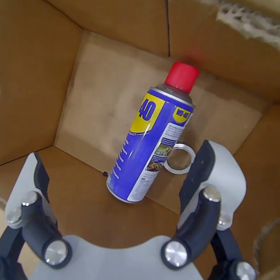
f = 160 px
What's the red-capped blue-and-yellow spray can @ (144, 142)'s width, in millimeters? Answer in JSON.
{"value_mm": 61}
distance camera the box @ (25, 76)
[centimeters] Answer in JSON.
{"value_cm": 19.1}
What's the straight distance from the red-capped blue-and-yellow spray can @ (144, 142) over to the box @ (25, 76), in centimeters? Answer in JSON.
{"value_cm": 16.8}
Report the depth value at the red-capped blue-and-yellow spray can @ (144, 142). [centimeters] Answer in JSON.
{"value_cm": 19.2}
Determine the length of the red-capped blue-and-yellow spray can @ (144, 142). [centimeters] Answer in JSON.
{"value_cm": 19.0}
